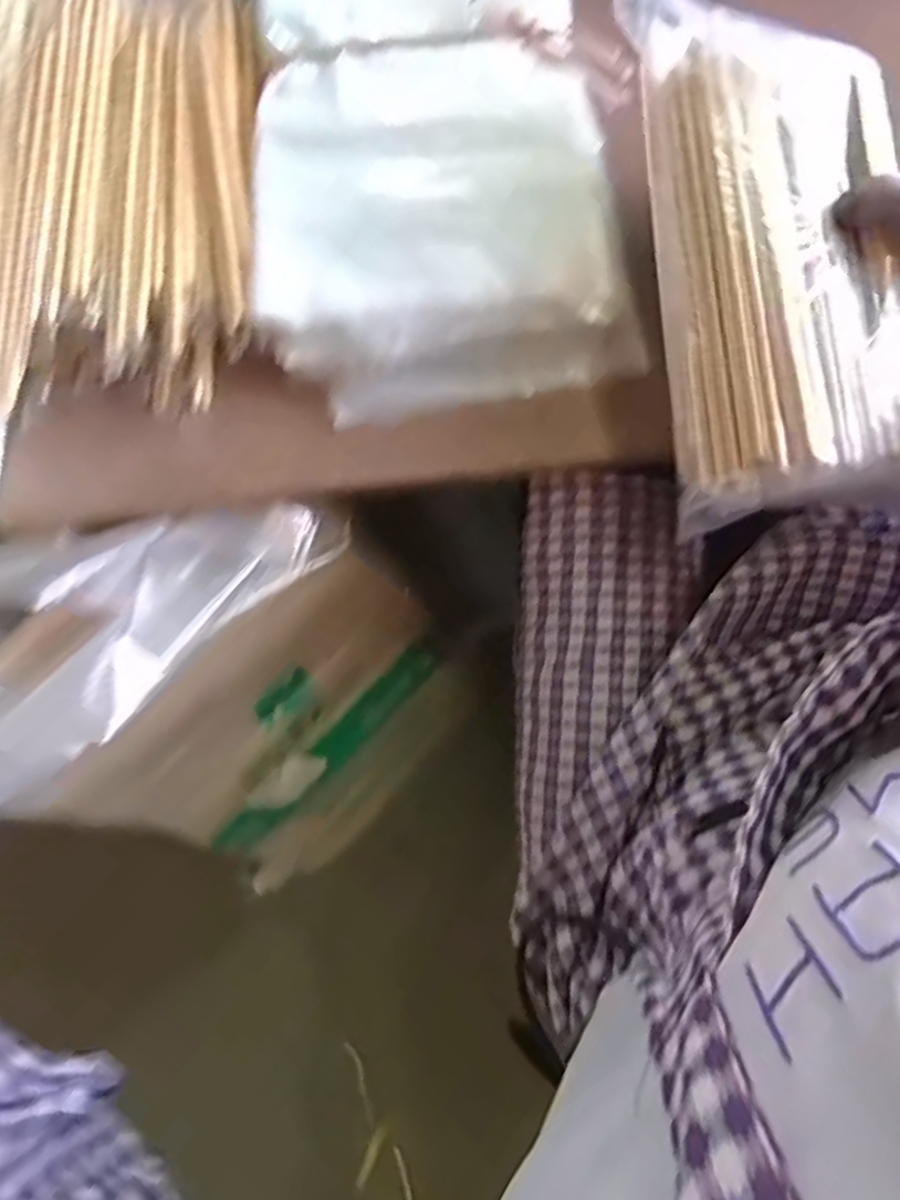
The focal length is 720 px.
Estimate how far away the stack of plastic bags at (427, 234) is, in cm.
46.4
